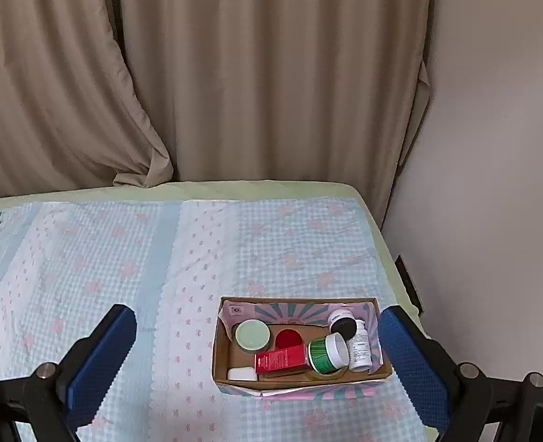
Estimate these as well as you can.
Input: In terms of depth, which comes first from the camera: the round pale green lidded jar located at x=253, y=336 or pixel x=176, y=302?
Output: round pale green lidded jar located at x=253, y=336
Input: Estimate the distance that separates the black cap located at x=341, y=323 and the small white block located at x=241, y=373. Measure in cm. Number only.
Output: 21.6
Input: Roughly how far is the bed located at x=207, y=234 from the round pale green lidded jar located at x=253, y=336 in the actual scene? Measure in cm. Number only.
Output: 34.5
